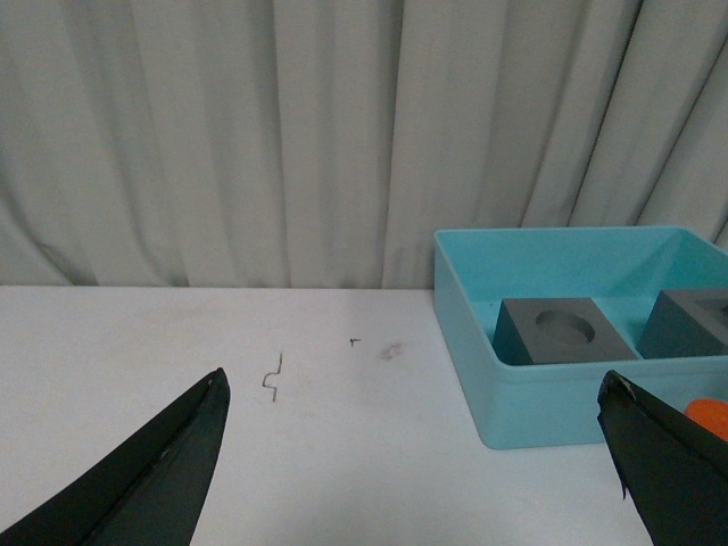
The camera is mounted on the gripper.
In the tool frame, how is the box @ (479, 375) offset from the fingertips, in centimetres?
8.9 centimetres to the right, 19.3 centimetres down and 21.4 centimetres forward
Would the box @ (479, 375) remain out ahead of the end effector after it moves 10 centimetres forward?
yes
